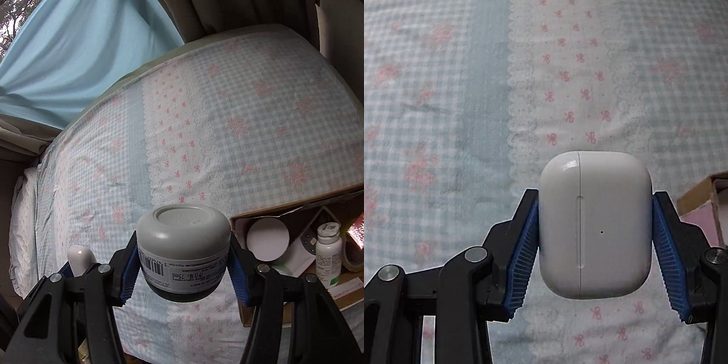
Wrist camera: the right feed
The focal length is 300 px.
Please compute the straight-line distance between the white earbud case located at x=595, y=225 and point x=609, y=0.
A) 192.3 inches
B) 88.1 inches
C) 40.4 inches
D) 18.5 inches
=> D
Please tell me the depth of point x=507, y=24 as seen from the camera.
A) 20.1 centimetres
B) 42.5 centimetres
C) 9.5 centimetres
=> B
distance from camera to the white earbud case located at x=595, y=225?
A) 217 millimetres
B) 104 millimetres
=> B
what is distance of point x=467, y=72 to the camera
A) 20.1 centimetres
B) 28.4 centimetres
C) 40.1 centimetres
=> C
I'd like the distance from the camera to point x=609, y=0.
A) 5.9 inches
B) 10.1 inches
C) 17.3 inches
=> C
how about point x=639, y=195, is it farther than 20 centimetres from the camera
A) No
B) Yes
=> A
